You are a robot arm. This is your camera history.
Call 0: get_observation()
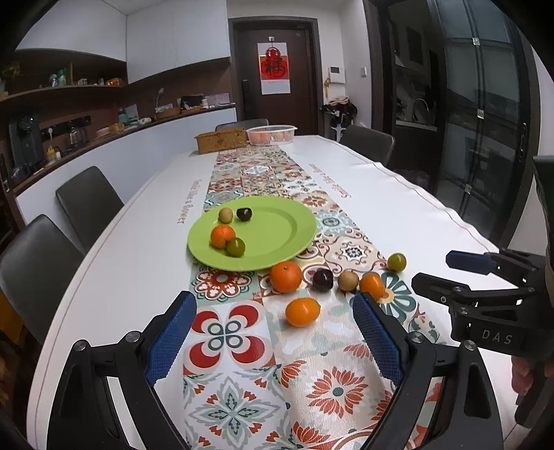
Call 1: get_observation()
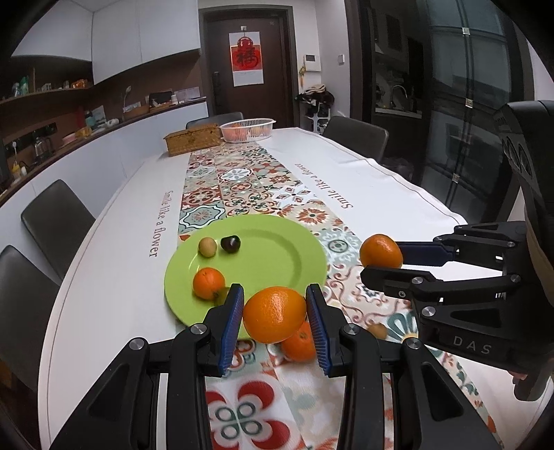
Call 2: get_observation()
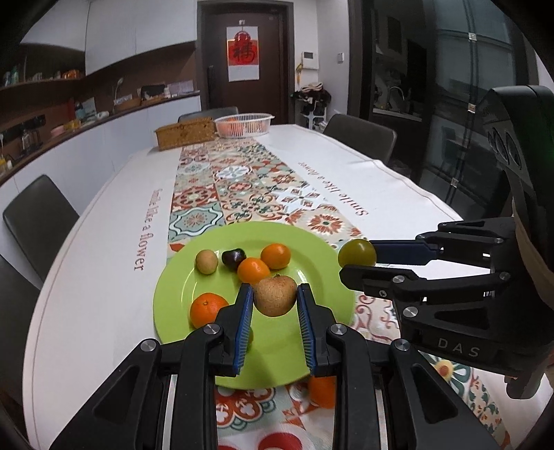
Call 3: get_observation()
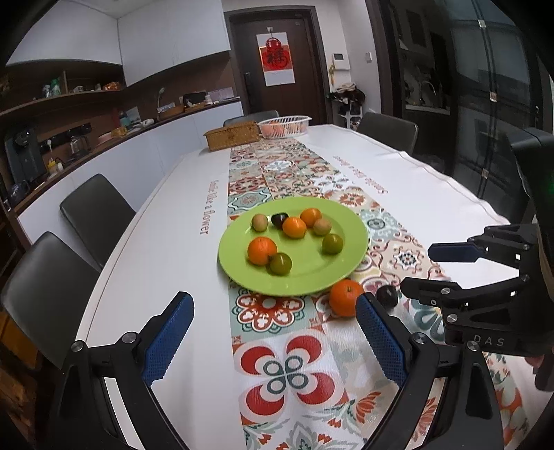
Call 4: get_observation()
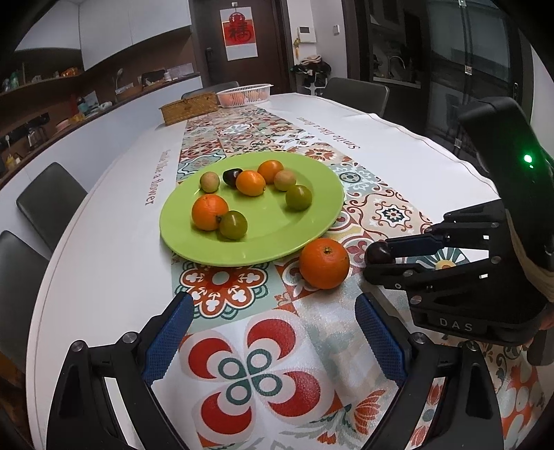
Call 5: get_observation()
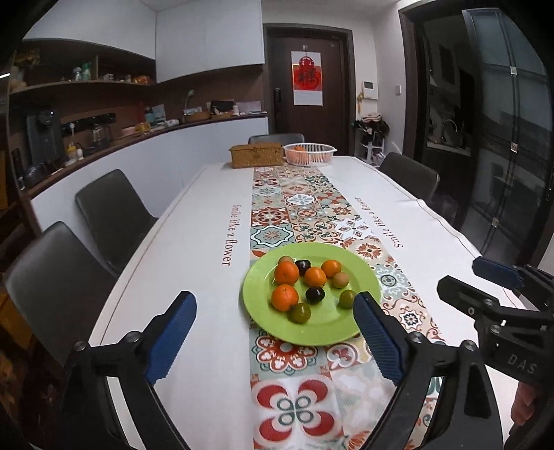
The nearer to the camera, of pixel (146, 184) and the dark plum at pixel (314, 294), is the dark plum at pixel (314, 294).
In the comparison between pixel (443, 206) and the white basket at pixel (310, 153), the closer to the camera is the white basket at pixel (310, 153).
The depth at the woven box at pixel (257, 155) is 96.6 cm.
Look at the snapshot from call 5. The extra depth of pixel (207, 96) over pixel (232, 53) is 42.4 cm.
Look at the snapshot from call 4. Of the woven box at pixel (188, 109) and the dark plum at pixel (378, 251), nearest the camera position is the dark plum.
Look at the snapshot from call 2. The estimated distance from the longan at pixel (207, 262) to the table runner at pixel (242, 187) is 24.0 cm.
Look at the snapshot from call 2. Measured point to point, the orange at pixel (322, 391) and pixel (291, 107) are 238.8 cm apart.
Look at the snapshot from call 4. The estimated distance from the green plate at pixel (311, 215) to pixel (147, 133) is 94.8 cm.
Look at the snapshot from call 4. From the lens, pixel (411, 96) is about 168.0 cm away.
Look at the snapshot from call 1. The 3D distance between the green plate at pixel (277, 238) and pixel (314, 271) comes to 9.1 cm.
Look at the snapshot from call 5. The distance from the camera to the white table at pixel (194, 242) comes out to 47.8 cm.
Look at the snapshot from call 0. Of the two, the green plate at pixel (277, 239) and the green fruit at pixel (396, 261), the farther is the green plate.
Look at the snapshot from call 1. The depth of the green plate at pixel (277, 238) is 32.5 cm.
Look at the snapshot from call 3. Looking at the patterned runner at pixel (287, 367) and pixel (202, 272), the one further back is pixel (202, 272).
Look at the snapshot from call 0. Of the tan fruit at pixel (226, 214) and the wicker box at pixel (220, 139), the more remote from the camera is the wicker box.
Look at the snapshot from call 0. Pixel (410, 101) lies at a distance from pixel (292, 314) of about 311.2 cm.
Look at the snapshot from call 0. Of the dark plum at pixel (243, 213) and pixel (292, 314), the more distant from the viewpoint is the dark plum at pixel (243, 213).
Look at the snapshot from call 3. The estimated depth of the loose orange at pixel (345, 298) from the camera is 20.0 cm.
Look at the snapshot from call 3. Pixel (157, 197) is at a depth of 60.0 cm.
